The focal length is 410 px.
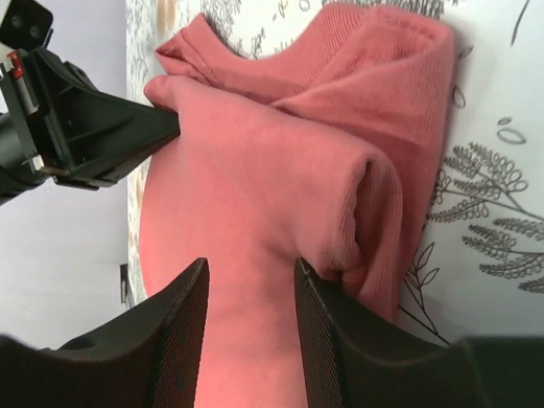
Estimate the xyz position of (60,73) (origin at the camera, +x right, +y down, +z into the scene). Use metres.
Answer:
(-0.151, -0.092, 0.285)

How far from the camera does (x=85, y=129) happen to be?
288mm

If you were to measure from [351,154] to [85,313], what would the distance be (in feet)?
2.741

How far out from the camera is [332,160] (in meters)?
0.109

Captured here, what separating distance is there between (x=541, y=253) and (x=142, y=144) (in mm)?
254

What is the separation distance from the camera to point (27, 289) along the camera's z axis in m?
0.726

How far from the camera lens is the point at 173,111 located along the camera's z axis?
0.938 ft

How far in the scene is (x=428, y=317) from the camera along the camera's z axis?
0.108 m

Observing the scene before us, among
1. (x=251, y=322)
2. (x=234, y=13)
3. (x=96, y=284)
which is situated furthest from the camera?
(x=96, y=284)

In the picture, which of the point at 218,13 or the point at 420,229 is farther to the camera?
the point at 218,13

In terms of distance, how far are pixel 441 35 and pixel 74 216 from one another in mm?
724

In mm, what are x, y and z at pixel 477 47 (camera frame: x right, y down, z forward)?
(45, -34, 92)

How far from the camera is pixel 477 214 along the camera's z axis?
0.094 m

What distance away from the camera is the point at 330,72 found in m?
0.126

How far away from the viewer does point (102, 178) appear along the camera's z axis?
305 mm

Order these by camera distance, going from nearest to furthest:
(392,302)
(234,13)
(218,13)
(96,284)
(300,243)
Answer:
(392,302) < (300,243) < (234,13) < (218,13) < (96,284)

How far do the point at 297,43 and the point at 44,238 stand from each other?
0.697 m

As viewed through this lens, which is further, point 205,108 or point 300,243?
point 205,108

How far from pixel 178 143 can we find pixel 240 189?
118mm

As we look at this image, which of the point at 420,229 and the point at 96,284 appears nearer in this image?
the point at 420,229

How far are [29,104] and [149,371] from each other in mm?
277

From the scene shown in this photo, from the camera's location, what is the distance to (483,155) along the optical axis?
92 mm

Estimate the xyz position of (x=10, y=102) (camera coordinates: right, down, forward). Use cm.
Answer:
(-18.1, -7.1, 27.7)
